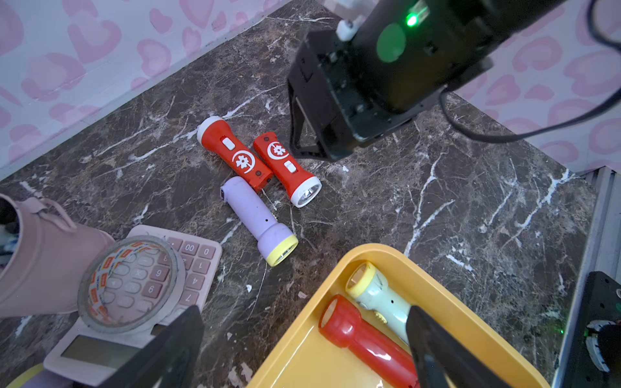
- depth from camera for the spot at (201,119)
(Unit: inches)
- Around 14.2 in.
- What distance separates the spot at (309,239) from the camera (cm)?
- Roughly 30.5 cm from the viewpoint.
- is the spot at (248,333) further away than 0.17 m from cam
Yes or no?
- yes
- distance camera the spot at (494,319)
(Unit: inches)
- It's 11.4 in away.
